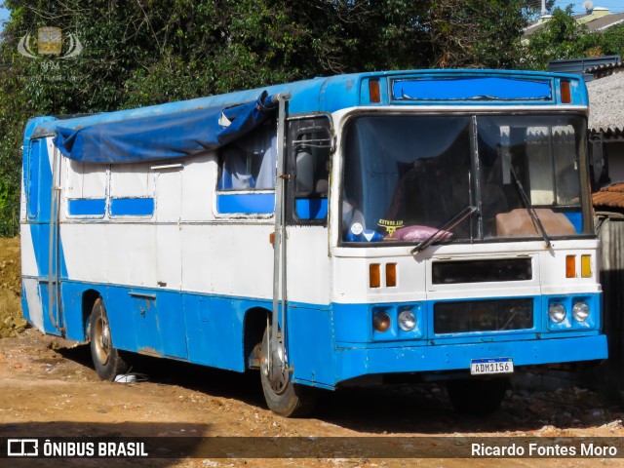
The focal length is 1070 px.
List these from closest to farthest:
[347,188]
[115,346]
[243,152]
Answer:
[347,188], [243,152], [115,346]

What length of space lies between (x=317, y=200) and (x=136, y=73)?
11341 millimetres

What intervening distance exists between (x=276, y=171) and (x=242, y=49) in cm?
942

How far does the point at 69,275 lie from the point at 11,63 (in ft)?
30.1

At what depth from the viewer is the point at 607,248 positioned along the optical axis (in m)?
11.2

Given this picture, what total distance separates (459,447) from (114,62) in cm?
1328

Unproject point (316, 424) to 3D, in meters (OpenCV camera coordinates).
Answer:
(0.04, 1.66, 9.32)

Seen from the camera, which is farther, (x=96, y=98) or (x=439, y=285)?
(x=96, y=98)

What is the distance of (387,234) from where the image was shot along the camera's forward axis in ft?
26.9

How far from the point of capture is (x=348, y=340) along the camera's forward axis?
816cm

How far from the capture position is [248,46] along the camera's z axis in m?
18.3

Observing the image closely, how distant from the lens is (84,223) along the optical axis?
1287 centimetres

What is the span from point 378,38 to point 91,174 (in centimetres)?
834

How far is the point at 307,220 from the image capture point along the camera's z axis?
8633 mm

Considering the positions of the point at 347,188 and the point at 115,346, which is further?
the point at 115,346

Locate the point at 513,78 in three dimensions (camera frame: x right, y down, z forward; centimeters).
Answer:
(164, -127, 873)

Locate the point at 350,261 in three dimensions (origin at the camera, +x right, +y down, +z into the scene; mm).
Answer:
(292, 211, 8125)

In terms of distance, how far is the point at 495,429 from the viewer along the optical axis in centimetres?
928

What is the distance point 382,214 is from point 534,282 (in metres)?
1.42

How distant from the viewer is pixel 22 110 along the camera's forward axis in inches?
816

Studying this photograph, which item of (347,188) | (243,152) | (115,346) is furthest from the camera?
(115,346)

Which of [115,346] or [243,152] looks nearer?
[243,152]

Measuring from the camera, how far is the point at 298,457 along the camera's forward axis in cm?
795
